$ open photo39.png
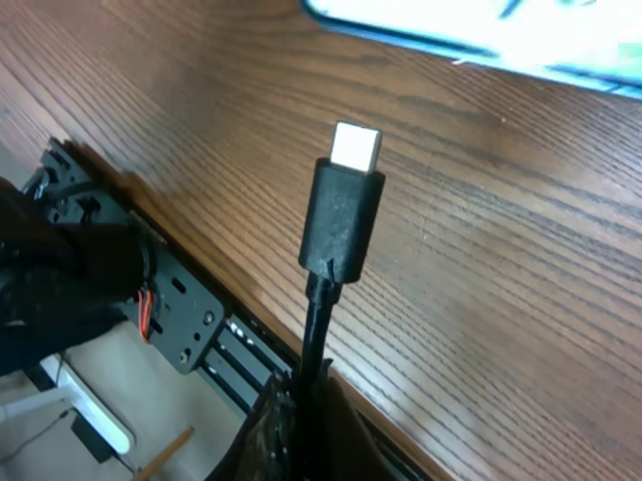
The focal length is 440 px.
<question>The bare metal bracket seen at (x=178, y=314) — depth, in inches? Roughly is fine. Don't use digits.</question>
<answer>Thirteen inches</answer>
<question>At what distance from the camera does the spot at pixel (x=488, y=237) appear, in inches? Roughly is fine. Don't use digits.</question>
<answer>Ten inches</answer>
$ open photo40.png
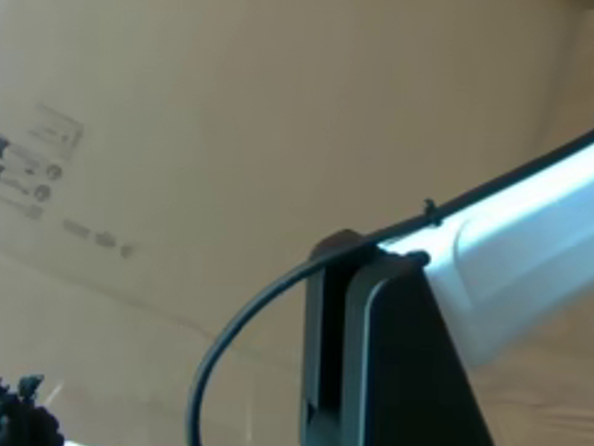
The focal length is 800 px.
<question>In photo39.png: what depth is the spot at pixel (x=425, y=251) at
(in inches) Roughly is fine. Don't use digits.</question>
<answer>Eleven inches</answer>
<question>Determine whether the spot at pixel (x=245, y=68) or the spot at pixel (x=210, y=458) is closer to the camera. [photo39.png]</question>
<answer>The spot at pixel (x=245, y=68)</answer>
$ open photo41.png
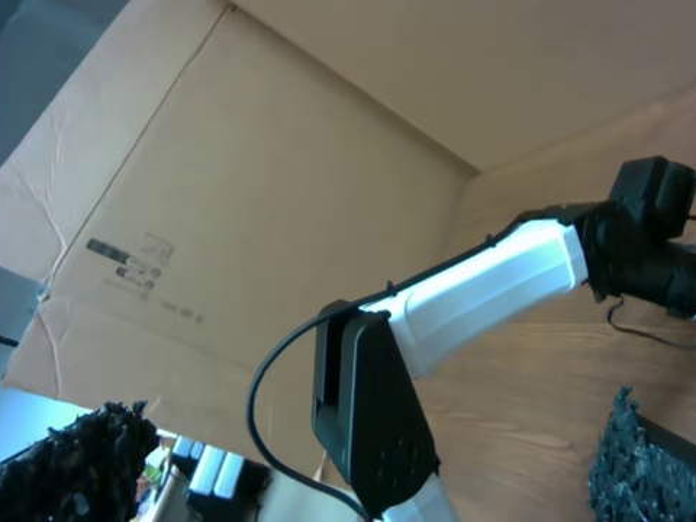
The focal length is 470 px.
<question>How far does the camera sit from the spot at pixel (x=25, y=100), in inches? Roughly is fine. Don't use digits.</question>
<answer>One hundred forty-four inches</answer>
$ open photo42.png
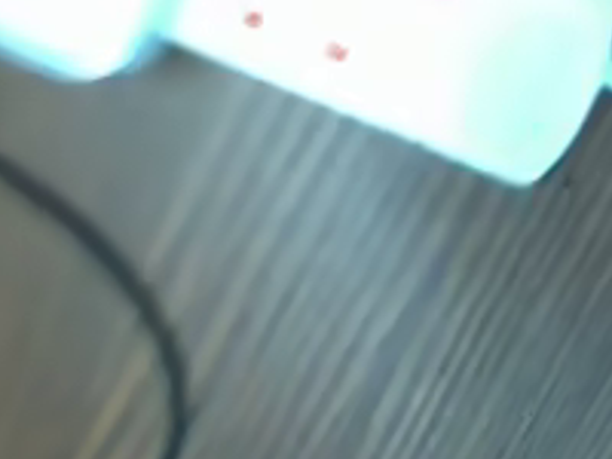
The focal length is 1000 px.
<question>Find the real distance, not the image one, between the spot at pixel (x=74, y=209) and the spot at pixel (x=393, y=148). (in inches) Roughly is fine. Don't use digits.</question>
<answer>Four inches</answer>
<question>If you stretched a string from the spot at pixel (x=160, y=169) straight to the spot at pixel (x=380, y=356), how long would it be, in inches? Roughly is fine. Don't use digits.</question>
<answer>Three inches</answer>
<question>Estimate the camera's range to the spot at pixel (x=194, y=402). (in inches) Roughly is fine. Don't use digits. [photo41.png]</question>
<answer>Thirty-four inches</answer>
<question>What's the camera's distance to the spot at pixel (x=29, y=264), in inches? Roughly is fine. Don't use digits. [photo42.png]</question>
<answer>Twelve inches</answer>
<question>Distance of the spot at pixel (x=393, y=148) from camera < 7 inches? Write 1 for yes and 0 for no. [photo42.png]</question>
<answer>0</answer>
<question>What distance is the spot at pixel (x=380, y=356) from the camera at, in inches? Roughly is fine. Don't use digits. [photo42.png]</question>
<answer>Eleven inches</answer>
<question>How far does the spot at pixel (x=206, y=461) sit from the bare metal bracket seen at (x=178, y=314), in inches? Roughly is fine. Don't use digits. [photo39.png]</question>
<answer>Fifty-one inches</answer>
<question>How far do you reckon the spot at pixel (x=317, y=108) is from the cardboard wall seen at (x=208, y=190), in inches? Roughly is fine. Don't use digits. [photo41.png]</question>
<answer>Twelve inches</answer>
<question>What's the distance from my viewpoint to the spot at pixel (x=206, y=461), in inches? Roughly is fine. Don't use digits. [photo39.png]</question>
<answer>Fifty-five inches</answer>
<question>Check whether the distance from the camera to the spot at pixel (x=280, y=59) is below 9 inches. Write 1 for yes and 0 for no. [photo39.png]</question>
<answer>0</answer>
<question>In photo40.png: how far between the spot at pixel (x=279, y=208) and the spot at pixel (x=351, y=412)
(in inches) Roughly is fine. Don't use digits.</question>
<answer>Twenty-six inches</answer>
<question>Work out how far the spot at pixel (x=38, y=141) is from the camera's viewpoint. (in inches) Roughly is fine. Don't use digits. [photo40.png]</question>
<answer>Thirty-five inches</answer>
